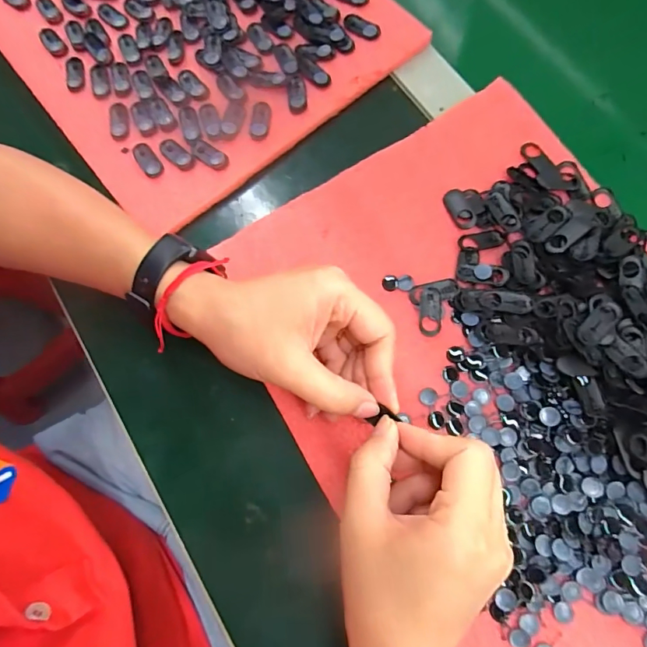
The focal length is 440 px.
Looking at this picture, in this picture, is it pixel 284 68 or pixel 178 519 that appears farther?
pixel 284 68

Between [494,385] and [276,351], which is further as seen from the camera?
[494,385]

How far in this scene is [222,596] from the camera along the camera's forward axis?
258 mm

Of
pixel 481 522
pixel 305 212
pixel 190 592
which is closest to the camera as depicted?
pixel 481 522

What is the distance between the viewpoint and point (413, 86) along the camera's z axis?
1.127ft

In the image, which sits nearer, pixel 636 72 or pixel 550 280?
pixel 550 280

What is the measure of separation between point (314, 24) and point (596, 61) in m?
0.431

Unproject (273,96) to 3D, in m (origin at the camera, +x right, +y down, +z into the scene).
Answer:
(-0.038, -0.172, 0.336)

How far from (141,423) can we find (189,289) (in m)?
0.108

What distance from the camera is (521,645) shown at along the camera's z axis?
23.6 cm

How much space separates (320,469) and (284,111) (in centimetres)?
25.6

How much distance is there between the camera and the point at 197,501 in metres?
0.278

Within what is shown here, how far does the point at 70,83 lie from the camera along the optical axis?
354 mm

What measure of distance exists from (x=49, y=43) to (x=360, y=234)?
0.303 meters

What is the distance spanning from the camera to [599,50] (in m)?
0.553

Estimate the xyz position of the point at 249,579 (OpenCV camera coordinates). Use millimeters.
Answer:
(-43, 150, 260)

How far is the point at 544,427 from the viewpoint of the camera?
259mm

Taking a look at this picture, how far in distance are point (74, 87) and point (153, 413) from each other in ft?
0.877

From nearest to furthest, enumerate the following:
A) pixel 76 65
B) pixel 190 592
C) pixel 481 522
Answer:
pixel 481 522 → pixel 76 65 → pixel 190 592

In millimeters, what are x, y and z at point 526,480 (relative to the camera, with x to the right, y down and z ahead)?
(118, 91, 257)

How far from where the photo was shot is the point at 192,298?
0.236 meters

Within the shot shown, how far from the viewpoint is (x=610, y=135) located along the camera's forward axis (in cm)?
66.2

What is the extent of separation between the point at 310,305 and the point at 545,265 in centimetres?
16.1
